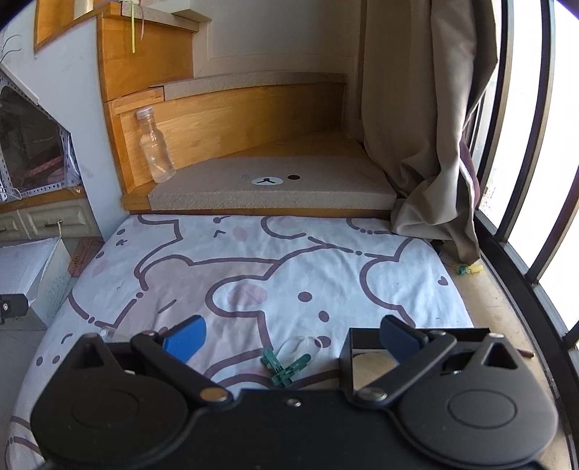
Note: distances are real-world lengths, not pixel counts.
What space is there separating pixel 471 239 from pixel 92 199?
0.929 metres

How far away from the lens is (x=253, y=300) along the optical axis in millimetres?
386

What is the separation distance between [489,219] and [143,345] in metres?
0.681

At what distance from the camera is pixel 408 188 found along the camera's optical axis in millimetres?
586

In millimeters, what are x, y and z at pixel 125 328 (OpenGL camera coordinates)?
(-254, -116, -332)

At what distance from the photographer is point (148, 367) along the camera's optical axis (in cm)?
6.8

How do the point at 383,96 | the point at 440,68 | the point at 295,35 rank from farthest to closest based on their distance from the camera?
the point at 295,35 → the point at 383,96 → the point at 440,68

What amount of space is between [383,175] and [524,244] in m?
0.372

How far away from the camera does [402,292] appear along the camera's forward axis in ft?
1.349

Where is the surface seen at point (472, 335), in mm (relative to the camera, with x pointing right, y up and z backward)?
(226, -109, -279)

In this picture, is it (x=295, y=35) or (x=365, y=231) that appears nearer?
(x=365, y=231)

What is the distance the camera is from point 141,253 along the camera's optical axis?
1.535 feet

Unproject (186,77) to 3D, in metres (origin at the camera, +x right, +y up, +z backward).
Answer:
(-0.398, 0.634, -0.778)

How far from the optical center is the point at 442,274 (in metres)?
0.456

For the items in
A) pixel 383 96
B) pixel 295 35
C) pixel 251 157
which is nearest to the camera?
pixel 383 96

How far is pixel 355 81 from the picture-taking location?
2.495 feet

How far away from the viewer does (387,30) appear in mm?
466

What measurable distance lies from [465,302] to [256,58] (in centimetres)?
102.4

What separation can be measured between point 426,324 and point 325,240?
244mm

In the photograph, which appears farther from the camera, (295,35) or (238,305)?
(295,35)

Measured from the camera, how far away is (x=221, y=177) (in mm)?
589

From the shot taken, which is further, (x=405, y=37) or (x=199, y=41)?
(x=199, y=41)

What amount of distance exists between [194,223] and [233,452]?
553 mm
